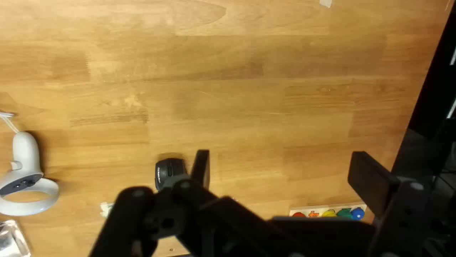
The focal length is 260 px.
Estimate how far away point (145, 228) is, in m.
0.100
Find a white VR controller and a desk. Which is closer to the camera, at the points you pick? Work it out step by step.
White VR controller: at (26, 160), depth ~ 44.6 cm
Desk: at (231, 107), depth ~ 50.0 cm
Compare the depths: 44.6 < 50.0
Answer: white VR controller
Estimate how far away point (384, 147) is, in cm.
61.3
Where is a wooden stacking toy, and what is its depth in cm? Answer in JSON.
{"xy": [306, 210], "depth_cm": 65.2}
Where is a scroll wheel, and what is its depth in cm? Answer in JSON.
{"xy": [169, 171], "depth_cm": 51.1}
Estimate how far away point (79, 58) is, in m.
0.416
